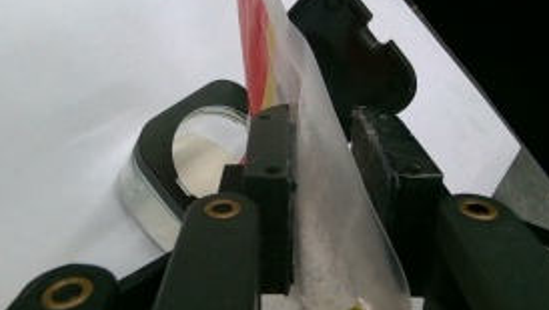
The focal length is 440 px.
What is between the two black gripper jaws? A translucent plastic pouch
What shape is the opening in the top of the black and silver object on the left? The opening is round.
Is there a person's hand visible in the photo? No, there is no hand visible in the photo.
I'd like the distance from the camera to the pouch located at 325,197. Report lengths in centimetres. 8.8 centimetres or so.
